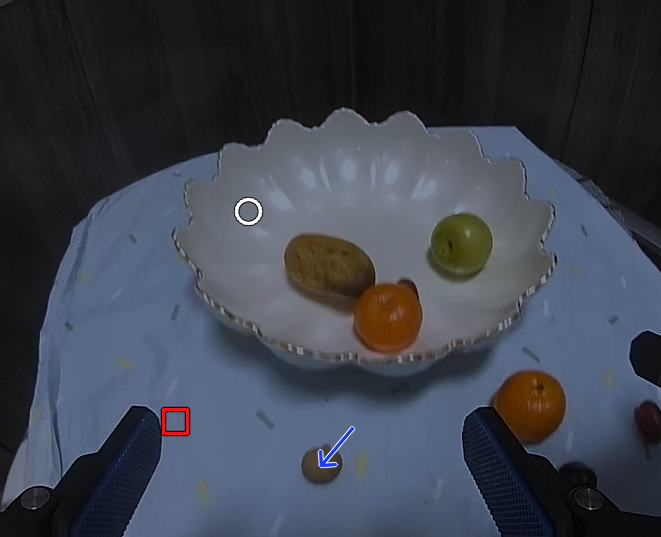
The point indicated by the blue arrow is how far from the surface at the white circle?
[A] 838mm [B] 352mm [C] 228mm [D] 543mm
C
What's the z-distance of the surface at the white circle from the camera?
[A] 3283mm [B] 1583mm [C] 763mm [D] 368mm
D
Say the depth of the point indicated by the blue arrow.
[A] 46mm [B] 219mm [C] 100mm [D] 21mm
B
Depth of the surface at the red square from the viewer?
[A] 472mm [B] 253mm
B
